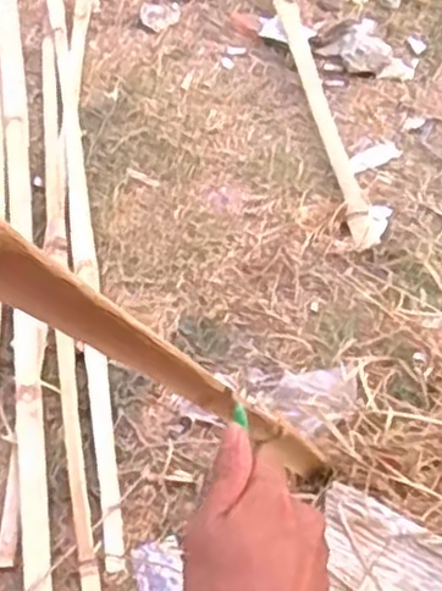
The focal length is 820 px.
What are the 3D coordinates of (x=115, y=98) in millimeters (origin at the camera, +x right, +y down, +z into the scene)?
(-135, -254, 1071)

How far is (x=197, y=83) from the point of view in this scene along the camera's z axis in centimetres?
109.6

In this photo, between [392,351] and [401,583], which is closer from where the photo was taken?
[401,583]

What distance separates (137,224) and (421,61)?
46.1cm

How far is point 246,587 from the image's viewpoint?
39.1 cm

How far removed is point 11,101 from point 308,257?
1.430ft

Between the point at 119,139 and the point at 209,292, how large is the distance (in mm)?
252

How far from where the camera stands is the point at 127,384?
85.4 centimetres

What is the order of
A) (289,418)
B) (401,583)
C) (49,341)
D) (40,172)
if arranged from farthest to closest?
(40,172), (49,341), (289,418), (401,583)

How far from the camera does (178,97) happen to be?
3.524ft

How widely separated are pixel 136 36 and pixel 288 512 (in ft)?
2.884

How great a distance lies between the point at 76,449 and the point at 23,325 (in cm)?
15.5

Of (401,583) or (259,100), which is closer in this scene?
(401,583)

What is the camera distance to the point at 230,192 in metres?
0.988

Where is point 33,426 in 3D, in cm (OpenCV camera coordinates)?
(-18.5, 13.0, 82.8)

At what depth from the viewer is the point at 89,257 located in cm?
93.2

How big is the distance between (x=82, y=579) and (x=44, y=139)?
53.8cm

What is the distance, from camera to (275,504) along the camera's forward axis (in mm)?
420

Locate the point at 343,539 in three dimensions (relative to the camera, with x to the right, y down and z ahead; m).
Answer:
(0.105, 0.208, 0.700)

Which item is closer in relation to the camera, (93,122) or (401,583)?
(401,583)

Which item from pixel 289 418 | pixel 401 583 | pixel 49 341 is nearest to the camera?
pixel 401 583

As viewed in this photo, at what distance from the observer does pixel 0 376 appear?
2.824ft

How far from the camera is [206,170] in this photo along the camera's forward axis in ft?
3.307
